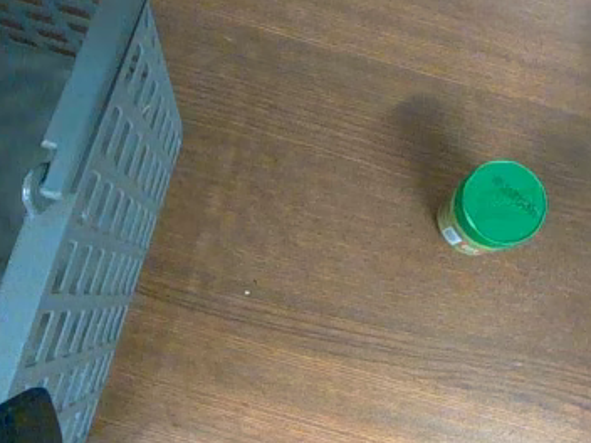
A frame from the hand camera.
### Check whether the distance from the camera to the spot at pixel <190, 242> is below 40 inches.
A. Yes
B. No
A

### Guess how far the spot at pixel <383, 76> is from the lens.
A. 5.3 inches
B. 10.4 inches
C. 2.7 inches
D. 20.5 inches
D

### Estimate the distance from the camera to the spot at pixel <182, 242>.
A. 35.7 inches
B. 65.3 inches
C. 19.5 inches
C

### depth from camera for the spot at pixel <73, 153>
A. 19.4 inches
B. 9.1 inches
B

